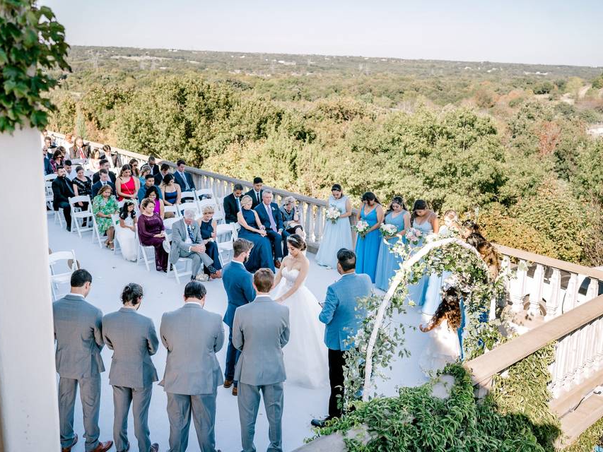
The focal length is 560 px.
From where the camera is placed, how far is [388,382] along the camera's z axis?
667 cm

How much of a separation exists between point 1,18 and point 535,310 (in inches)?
272

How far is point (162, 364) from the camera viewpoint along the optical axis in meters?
6.85

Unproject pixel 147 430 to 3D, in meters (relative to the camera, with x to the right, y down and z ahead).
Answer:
(-1.42, 1.88, 5.13)

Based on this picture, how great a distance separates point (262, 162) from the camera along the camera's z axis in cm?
3036

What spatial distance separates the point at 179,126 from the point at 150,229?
33.7 m

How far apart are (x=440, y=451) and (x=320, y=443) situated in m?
0.98

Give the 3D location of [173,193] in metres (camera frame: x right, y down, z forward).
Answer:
(-2.74, -0.70, 11.95)

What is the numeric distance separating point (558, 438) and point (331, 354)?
8.01ft

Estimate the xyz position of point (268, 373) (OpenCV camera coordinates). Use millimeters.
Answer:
(-293, 1322, 5014)

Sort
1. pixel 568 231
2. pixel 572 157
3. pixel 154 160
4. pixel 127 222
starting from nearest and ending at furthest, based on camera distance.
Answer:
1. pixel 127 222
2. pixel 154 160
3. pixel 568 231
4. pixel 572 157

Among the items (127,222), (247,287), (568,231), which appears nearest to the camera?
(247,287)

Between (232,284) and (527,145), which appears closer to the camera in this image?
(232,284)

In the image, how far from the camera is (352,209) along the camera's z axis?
10226 millimetres

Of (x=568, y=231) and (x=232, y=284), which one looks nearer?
(x=232, y=284)

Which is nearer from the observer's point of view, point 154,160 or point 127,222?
point 127,222

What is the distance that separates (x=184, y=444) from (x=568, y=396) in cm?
405

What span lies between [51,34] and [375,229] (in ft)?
22.3

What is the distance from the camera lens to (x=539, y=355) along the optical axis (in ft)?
17.2

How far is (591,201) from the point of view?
30.6m

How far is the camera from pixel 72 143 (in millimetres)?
20472

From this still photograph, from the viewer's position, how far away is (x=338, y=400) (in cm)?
521

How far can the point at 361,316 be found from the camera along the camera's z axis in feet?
18.7
